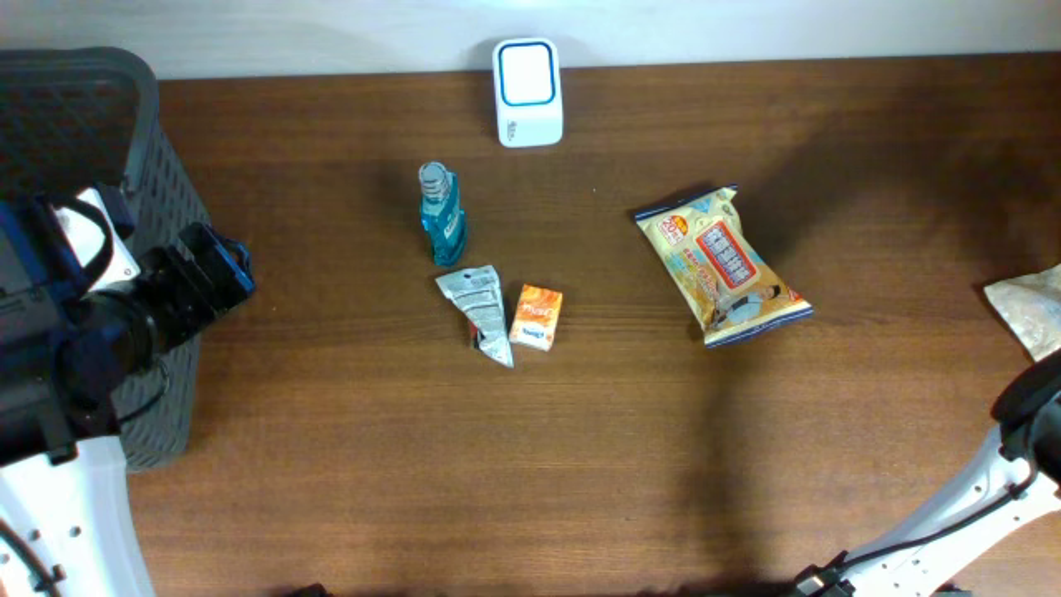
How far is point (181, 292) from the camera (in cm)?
54.8
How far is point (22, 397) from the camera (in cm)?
37.9
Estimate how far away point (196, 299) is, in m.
0.549
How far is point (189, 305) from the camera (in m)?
0.550
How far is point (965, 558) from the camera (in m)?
0.620
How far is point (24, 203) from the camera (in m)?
0.438
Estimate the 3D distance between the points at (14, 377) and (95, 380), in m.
0.037
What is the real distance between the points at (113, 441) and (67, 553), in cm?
6.3
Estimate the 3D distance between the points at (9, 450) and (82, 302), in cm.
13.9
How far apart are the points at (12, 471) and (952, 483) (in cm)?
67.2
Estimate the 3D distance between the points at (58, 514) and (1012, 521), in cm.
65.6
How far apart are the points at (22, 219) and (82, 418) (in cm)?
13.2
